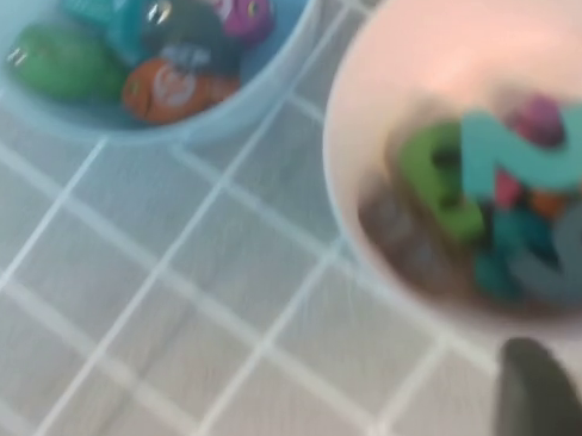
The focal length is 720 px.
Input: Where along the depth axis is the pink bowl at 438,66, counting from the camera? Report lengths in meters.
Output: 0.228 meters
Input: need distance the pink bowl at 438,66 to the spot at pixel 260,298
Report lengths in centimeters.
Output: 9.5 centimeters
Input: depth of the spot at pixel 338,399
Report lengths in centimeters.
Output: 23.2 centimeters
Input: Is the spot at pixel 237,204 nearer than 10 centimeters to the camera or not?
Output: Nope
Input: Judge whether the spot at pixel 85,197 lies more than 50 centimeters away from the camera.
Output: Nope
